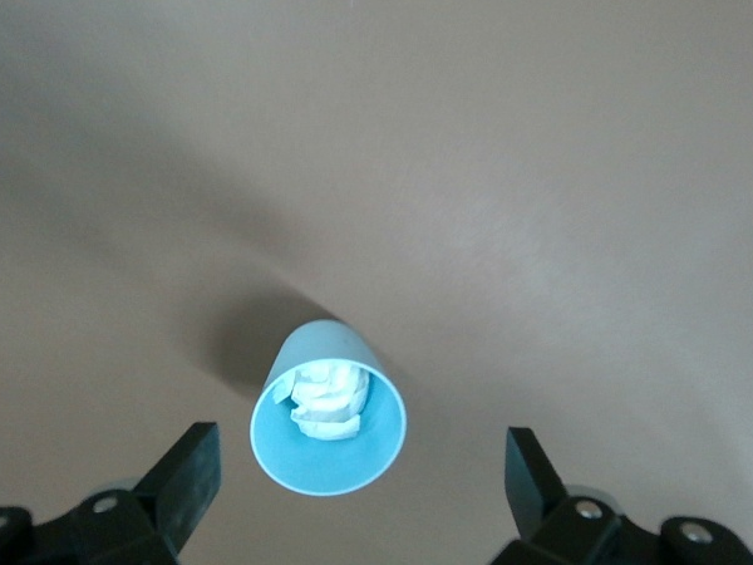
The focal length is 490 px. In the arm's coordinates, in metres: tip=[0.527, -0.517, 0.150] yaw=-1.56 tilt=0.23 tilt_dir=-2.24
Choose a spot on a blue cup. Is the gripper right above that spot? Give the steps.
Blue cup: at (313, 467)
Where the gripper would land: (342, 352)
Gap right in the picture ≈ -0.019 m
Gap up in the picture ≈ -0.061 m
Picture right, in the arm's axes = (cos(yaw), sin(yaw)) = (cos(-1.56), sin(-1.56)) = (0.011, -1.000)
Picture up, in the arm's axes = (-sin(yaw), cos(yaw)) = (1.000, 0.011)
Move = gap right × picture right + gap up × picture up = -0.019 × (0.011, -1.000) + (-0.061) × (1.000, 0.011) = (-0.061, 0.018) m
Goal = tip + move = (0.527, -0.517) + (-0.061, 0.018) = (0.466, -0.499) m
Length of the move = √((-0.061)² + 0.018²) = 0.064 m
Lined up (within 0.02 m)? 0.064 ≥ 0.02, so no
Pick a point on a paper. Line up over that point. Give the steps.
Paper: at (330, 392)
Where the gripper would land: (342, 352)
Gap right in the picture ≈ -0.007 m
Gap up in the picture ≈ -0.027 m
Picture right, in the arm's axes = (cos(yaw), sin(yaw)) = (cos(-1.56), sin(-1.56)) = (0.011, -1.000)
Picture up, in the arm's axes = (-sin(yaw), cos(yaw)) = (1.000, 0.011)
Move = gap right × picture right + gap up × picture up = -0.007 × (0.011, -1.000) + (-0.027) × (1.000, 0.011) = (-0.027, 0.007) m
Goal = tip + move = (0.527, -0.517) + (-0.027, 0.007) = (0.500, -0.510) m
Length of the move = √((-0.027)² + 0.007²) = 0.028 m
Lined up before the move (within 0.02 m)? 0.028 ≥ 0.02, so no
